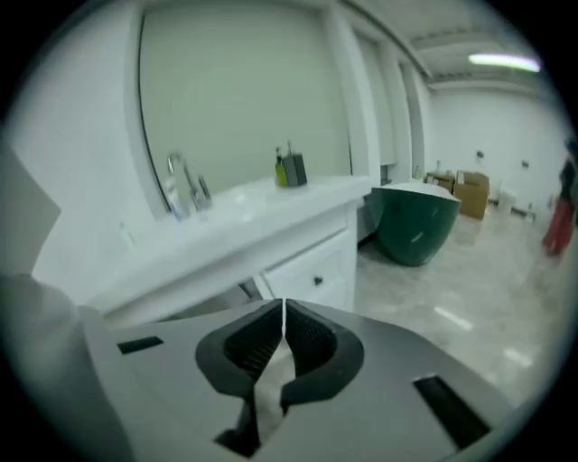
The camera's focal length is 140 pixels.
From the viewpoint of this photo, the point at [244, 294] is 326 mm away.
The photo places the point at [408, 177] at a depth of 1515 mm.
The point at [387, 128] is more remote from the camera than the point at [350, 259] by 806 mm.
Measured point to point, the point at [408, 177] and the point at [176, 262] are 2509 mm apart.
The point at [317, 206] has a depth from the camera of 309 mm.
